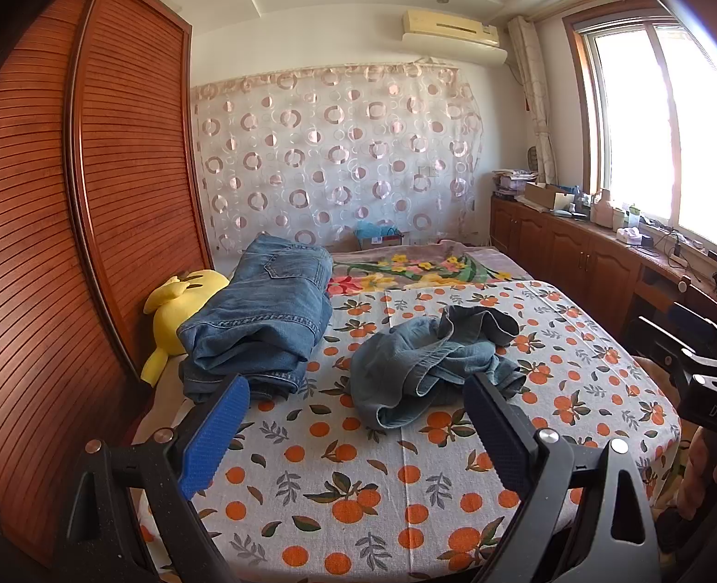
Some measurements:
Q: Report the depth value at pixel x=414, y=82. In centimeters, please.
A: 172.7 centimeters.
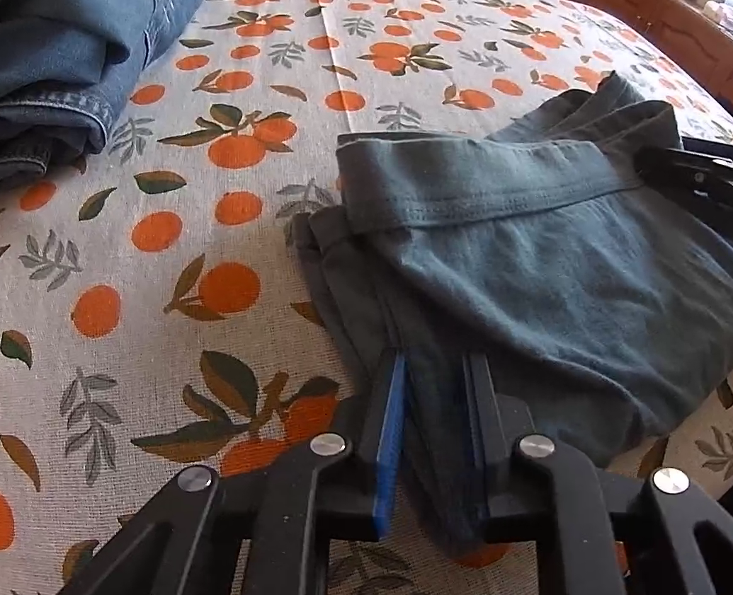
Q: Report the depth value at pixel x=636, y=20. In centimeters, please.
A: 112.3 centimeters.
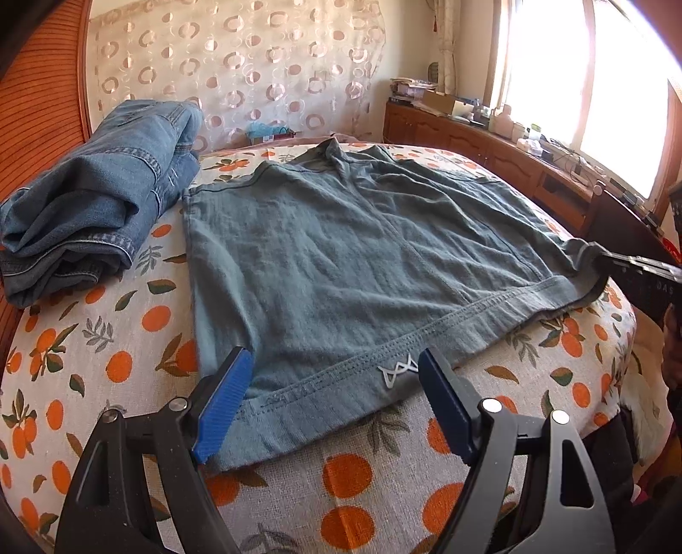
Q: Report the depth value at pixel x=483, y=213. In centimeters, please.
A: 24.0 centimeters.
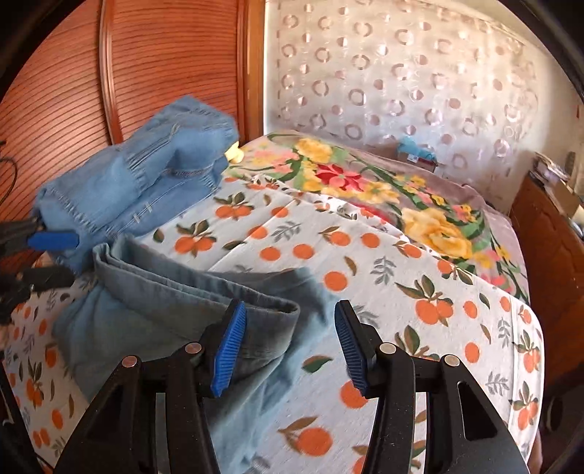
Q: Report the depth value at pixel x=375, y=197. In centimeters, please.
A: 78.8 centimeters.
